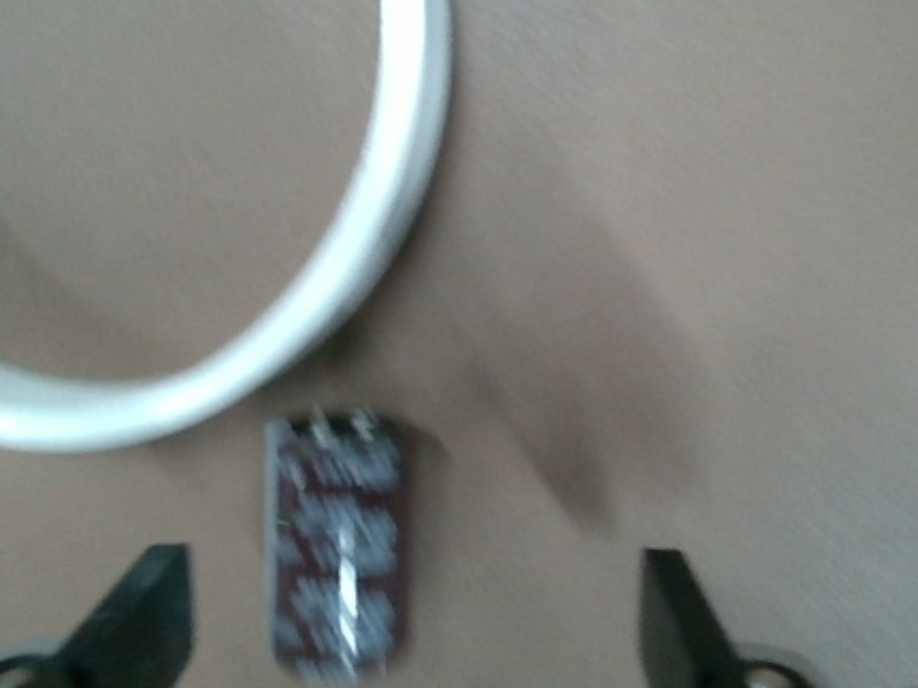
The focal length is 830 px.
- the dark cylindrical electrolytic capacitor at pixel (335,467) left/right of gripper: left
